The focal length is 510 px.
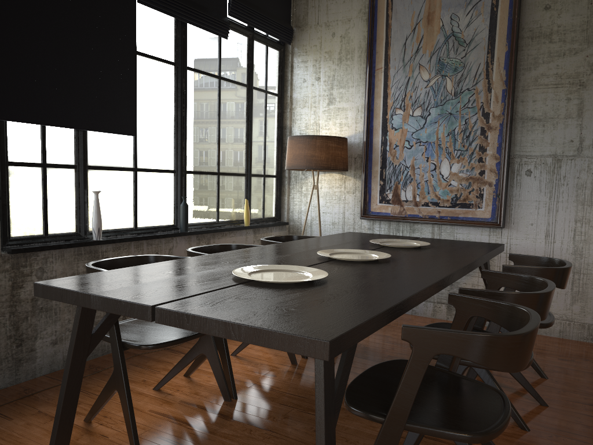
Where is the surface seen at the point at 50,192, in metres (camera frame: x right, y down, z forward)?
(-1.90, -0.36, 3.97)

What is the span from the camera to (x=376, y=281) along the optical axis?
9.12 ft

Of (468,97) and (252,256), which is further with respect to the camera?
(468,97)

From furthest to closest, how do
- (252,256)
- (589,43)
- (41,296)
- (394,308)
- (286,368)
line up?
(589,43), (286,368), (252,256), (41,296), (394,308)

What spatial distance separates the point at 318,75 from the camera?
648 centimetres

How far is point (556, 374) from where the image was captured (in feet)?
14.0

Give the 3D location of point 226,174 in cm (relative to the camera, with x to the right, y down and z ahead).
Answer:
(-80, -73, 581)

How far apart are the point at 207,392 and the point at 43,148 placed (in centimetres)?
221

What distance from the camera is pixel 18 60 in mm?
3592

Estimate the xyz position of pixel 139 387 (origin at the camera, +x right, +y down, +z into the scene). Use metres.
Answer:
(-1.15, 1.08, 3.75)

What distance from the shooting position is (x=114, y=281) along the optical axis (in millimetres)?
2560

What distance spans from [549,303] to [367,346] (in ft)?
7.53

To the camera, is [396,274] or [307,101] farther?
[307,101]

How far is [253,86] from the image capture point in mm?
6143

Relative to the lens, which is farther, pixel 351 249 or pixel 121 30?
pixel 121 30

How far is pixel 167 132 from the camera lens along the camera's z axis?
16.4ft

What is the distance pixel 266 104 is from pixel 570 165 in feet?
11.4

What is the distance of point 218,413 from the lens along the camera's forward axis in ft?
11.1

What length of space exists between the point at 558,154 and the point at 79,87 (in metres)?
4.53

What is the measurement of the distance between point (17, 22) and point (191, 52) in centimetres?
188

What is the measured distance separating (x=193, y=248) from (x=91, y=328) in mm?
1429

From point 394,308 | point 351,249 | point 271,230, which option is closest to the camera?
point 394,308

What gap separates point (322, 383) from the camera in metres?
1.89
